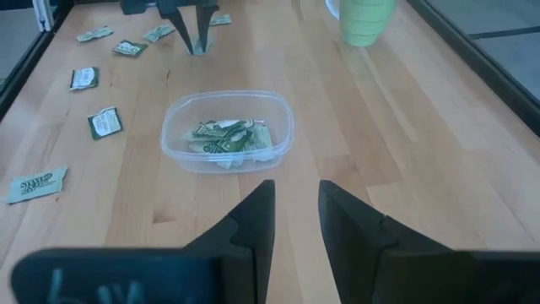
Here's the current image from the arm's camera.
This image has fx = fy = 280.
Gripper needs to go left or right to reach the whitish-green packet at (42, 184)? Tell me briefly.
Answer:
Left for the whitish-green packet at (42, 184).
Going 100 mm along the direction the fingers point: short of the whitish-green packet at (42, 184) still? True or false?
Answer:
True.
